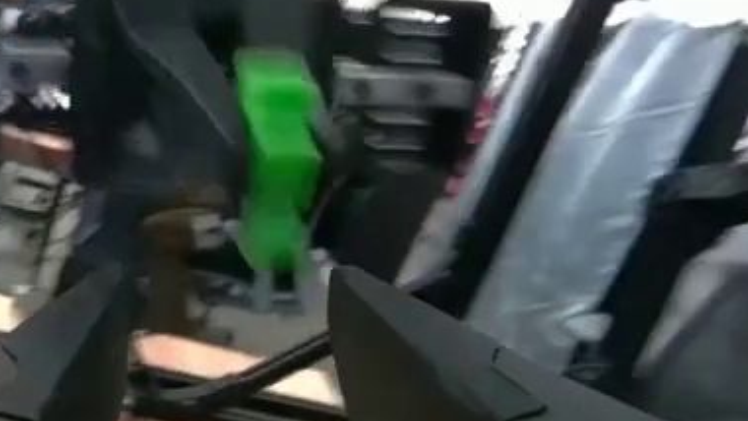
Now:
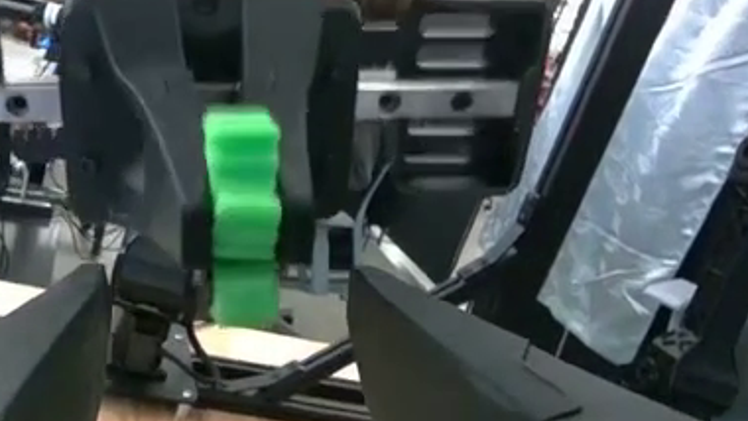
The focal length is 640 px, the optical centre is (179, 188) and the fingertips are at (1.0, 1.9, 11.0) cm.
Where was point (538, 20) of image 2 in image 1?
[485, 25]
